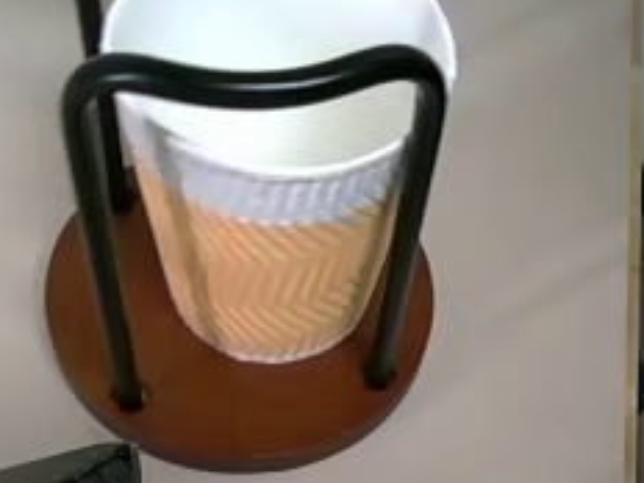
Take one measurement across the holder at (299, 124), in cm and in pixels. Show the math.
Actual size ≈ 7.1 cm
Edges: (61, 115), (441, 130)
Size in the image = √((441 - 61)² + (130 - 115)²) = 380 px
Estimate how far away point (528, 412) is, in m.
0.298
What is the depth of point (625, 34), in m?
0.370
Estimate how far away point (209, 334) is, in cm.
28.1
